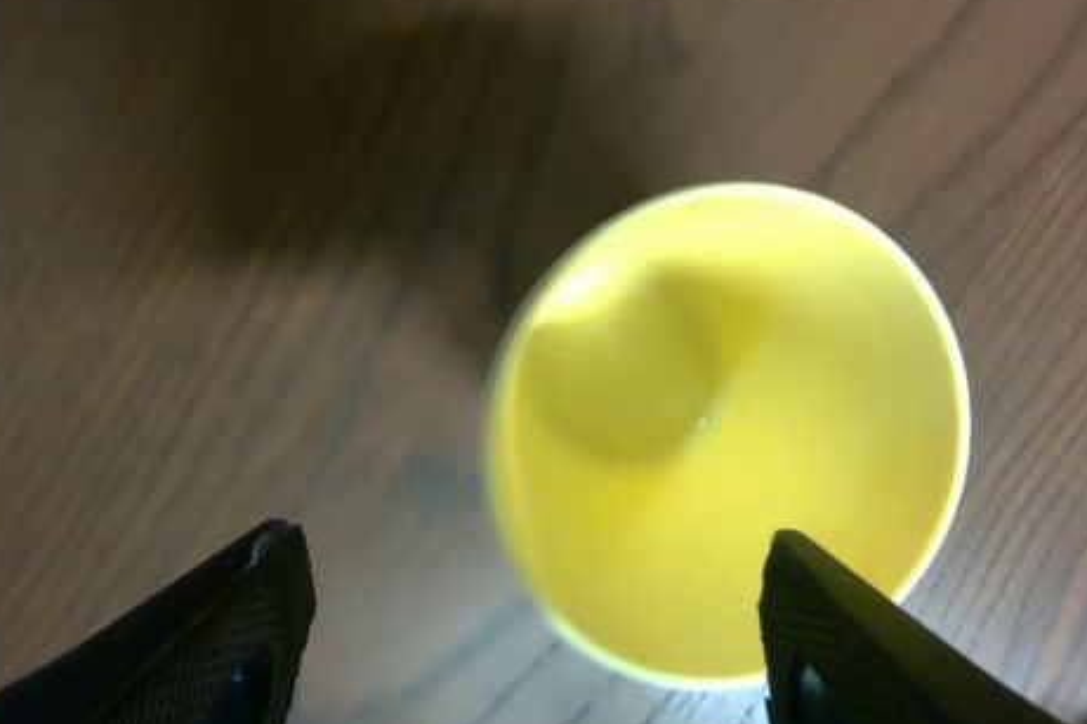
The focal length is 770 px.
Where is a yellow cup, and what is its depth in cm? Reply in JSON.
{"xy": [729, 399], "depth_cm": 19.1}
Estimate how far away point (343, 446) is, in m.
0.194
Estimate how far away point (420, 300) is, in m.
0.193
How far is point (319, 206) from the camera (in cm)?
19.0
